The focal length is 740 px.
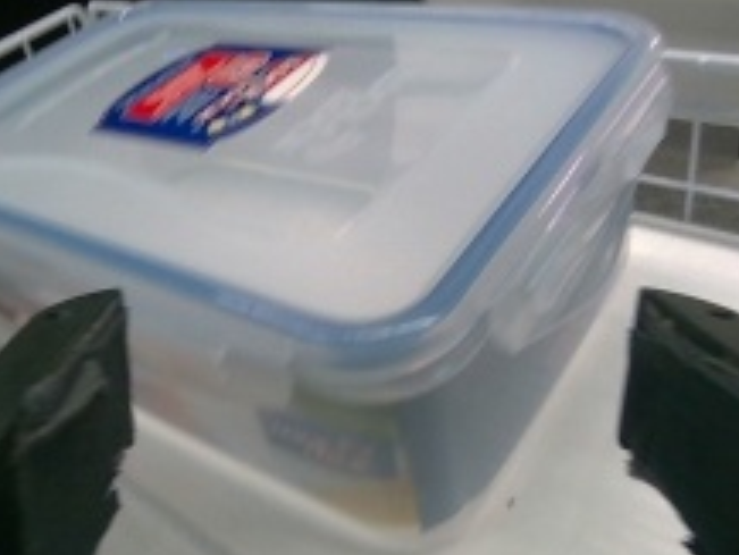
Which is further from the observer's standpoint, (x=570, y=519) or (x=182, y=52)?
(x=182, y=52)

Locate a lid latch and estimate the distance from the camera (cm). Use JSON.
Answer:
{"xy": [546, 280], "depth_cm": 13.7}

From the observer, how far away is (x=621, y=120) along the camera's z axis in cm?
15.4

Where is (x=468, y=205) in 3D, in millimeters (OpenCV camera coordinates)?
(17, -13, 133)

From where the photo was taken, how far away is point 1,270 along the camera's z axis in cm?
17.0

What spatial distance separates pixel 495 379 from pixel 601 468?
0.040m

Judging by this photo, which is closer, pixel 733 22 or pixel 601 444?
pixel 601 444

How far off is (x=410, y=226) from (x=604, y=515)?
7.6cm

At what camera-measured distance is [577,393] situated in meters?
0.182

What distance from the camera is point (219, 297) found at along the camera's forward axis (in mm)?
127

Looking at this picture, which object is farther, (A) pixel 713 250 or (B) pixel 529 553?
(A) pixel 713 250

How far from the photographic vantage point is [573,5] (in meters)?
1.660

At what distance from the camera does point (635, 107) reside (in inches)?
6.21

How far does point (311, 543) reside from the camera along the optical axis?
0.161 m

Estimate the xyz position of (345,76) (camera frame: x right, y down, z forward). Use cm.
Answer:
(-0.6, -4.9, 18.1)

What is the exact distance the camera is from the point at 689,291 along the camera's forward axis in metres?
0.203

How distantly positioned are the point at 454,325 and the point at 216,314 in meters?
0.041

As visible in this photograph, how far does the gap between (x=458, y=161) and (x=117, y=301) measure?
76 millimetres
